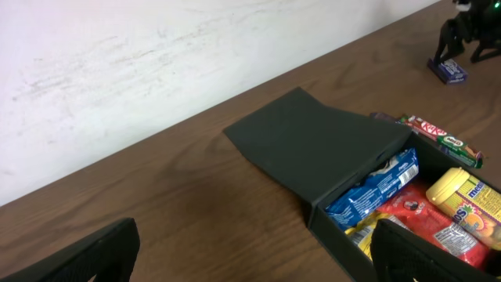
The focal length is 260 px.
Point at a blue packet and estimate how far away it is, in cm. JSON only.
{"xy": [350, 208], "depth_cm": 34.2}
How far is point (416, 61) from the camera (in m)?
0.598
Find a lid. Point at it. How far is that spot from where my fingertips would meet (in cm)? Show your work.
Where the fingertips would meet: pixel (249, 231), depth ~ 9.5 cm
Lid: pixel (446, 186), depth ~ 31.6 cm
Forward = object depth - fingertip depth = 31.6 - 9.5 = 22.1 cm
Right of the fingertips ~ 24.5 cm
Down from the fingertips ~ 2.4 cm
Distance = sqrt(forward**2 + right**2 + down**2) = sqrt(22.1**2 + 24.5**2 + 2.4**2) = 33.1 cm
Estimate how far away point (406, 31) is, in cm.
67.8
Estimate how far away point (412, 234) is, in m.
0.078
